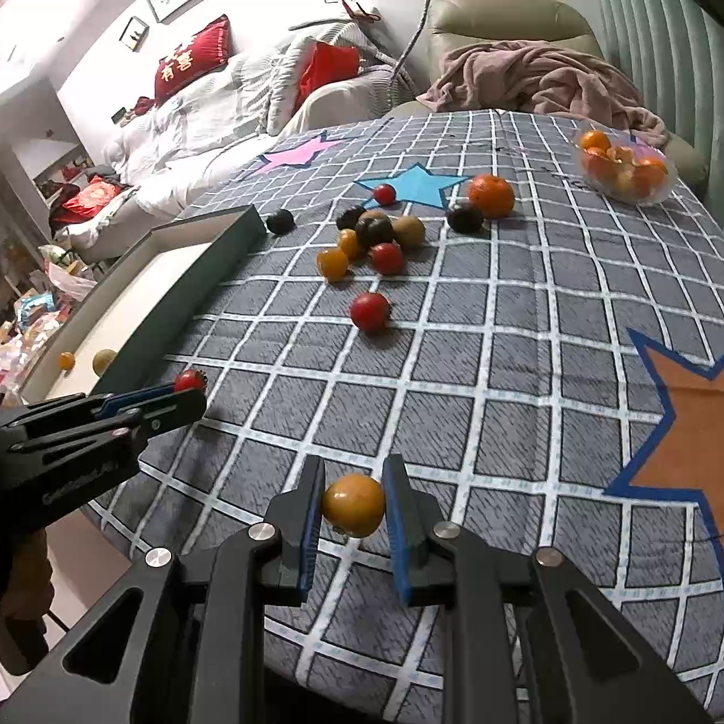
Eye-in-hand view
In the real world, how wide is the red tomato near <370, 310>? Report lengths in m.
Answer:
around 0.022 m
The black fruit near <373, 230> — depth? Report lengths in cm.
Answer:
around 22.2 cm
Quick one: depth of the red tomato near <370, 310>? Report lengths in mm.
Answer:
around 188 mm
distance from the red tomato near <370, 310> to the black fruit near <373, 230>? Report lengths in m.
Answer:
around 0.074 m
